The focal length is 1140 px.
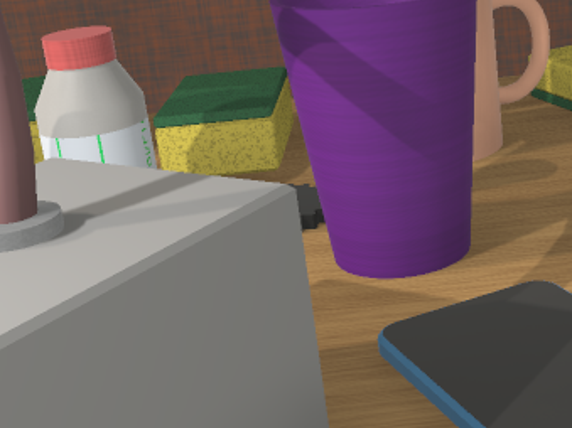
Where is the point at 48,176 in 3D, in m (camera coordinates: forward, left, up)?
(0.365, 0.073, 0.012)

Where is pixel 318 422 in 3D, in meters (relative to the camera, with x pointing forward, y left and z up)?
(0.348, -0.010, -0.063)

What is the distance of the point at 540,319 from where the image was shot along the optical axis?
395mm

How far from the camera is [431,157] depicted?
446 mm

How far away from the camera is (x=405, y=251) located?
461mm

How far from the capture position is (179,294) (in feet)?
0.966

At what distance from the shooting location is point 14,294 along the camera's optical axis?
0.276 m

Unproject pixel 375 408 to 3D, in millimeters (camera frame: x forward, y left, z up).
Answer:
(372, -29, -63)

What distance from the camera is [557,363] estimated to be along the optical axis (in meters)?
0.364

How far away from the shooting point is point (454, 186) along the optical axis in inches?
18.04

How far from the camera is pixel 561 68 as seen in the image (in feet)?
2.158

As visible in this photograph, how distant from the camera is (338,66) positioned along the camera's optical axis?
43.1 cm
